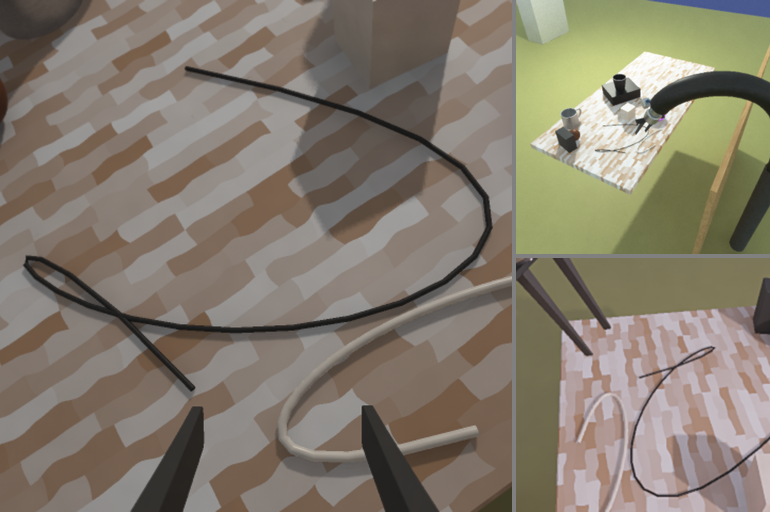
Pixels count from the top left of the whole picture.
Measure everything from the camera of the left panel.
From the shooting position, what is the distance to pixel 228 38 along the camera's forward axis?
13.89 inches

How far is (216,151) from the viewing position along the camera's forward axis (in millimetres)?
316

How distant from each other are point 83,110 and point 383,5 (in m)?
0.223

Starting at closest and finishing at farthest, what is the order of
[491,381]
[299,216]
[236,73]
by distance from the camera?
[491,381] < [299,216] < [236,73]

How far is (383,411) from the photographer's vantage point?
23.7cm

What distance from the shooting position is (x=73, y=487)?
0.831 ft

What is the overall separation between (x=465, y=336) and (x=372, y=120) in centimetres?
14.5

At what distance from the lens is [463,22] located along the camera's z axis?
31.7 centimetres

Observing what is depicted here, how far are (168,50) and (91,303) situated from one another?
20.0 centimetres

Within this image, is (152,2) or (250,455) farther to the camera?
(152,2)

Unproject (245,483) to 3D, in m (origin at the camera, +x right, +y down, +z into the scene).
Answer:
(-0.005, 0.114, 0.238)

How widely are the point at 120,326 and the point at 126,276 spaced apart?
0.031 m

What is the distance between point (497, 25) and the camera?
31.1 centimetres

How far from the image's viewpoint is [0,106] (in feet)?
1.118

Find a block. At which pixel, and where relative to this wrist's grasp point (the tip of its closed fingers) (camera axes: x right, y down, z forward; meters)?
[393,34], offset (0.074, -0.179, 0.142)

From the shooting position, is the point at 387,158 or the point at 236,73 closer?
the point at 387,158

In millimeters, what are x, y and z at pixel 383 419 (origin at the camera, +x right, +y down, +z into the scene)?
(64, 83, 236)

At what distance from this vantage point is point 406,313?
0.249 m
